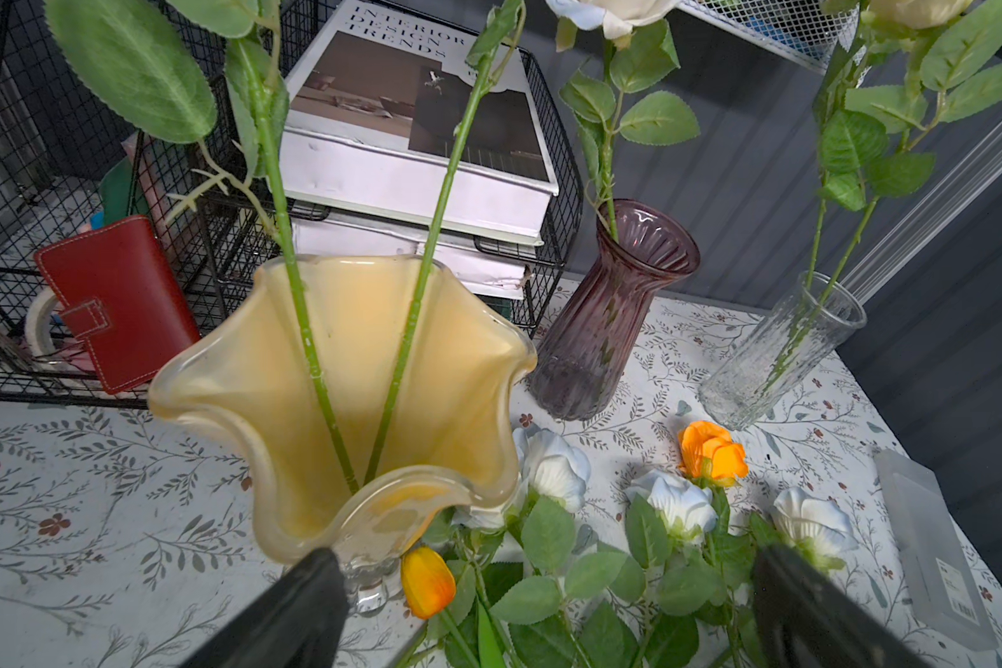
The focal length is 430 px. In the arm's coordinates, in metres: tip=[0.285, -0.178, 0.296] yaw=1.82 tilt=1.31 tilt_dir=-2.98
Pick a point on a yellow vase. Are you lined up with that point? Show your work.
Yellow vase: at (343, 374)
Spot straight below the gripper: below the picture
Error right in the picture ≈ -0.085 m
Error up in the picture ≈ 0.127 m
Picture right, in the arm's axes = (cos(yaw), sin(yaw)) = (cos(1.82), sin(1.82)) = (-0.247, 0.969)
Picture up, in the arm's axes = (-sin(yaw), cos(yaw)) = (-0.969, -0.247)
Move = error right · picture right + error up · picture up = -0.085 · (-0.247, 0.969) + 0.127 · (-0.969, -0.247) = (-0.102, -0.114) m
New position = tip + move = (0.285, -0.178) + (-0.102, -0.114) = (0.183, -0.292) m
Distance to move = √((-0.102)² + (-0.114)²) = 0.153 m
Lined up (within 0.02 m)? 0.153 ≥ 0.02, so no
